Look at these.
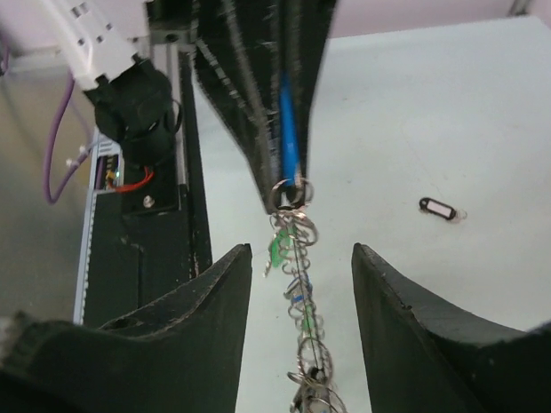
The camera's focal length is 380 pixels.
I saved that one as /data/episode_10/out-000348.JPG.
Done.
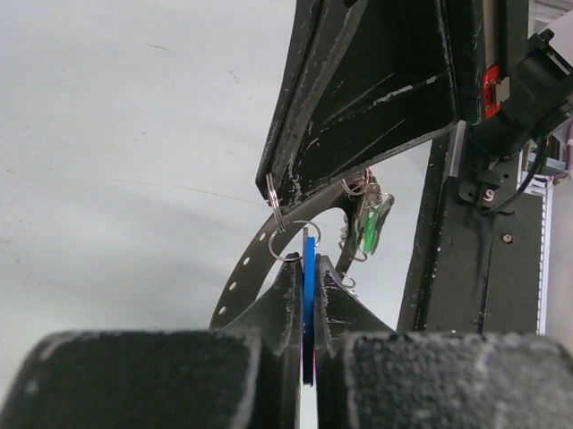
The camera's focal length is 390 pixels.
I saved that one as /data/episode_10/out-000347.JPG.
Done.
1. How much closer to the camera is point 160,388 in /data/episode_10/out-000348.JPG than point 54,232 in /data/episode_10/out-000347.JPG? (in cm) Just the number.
37.7
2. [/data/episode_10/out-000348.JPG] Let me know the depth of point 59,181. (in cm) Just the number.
54.2
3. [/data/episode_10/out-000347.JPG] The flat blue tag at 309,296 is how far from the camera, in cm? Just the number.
10.2
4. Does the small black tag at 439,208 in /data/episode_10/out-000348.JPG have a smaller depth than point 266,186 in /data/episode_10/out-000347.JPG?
No.
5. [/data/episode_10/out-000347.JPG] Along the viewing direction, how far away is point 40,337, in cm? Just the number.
39.4
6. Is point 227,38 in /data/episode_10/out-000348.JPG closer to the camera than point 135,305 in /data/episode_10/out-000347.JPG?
Yes.
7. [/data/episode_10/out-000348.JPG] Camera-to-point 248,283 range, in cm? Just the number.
13.9
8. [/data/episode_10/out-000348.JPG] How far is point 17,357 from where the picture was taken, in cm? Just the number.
3.4
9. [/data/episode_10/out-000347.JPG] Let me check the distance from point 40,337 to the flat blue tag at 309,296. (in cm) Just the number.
39.5
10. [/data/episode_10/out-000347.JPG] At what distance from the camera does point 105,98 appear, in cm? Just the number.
50.6
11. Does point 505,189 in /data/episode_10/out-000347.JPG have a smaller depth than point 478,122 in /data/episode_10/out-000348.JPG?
Yes.
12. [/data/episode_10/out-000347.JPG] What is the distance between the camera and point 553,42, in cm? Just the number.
34.0
